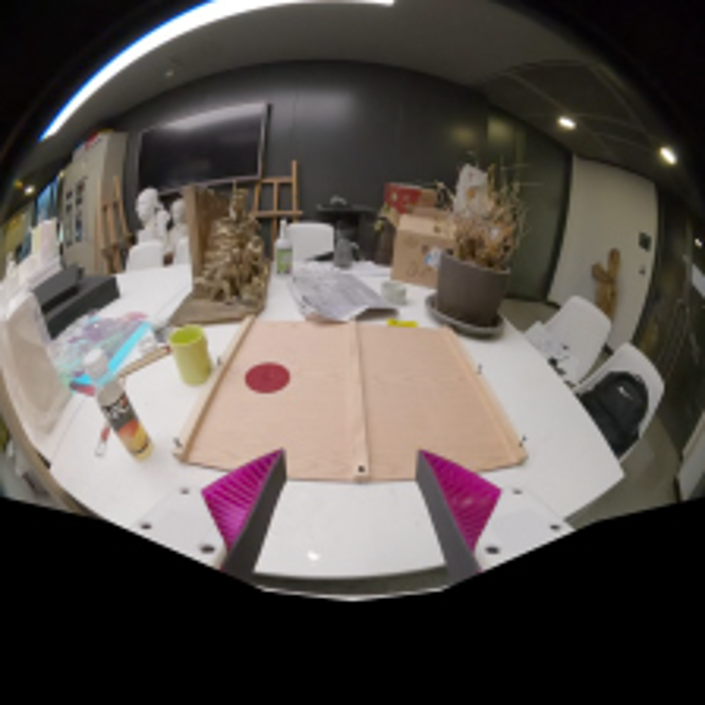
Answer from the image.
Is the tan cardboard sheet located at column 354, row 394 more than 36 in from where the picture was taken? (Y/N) N
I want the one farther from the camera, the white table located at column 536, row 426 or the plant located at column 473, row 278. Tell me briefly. That's the plant.
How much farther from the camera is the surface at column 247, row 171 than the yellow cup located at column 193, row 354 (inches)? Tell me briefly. 61 in farther.
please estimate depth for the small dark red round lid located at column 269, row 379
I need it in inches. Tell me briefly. Depth: 20 in.
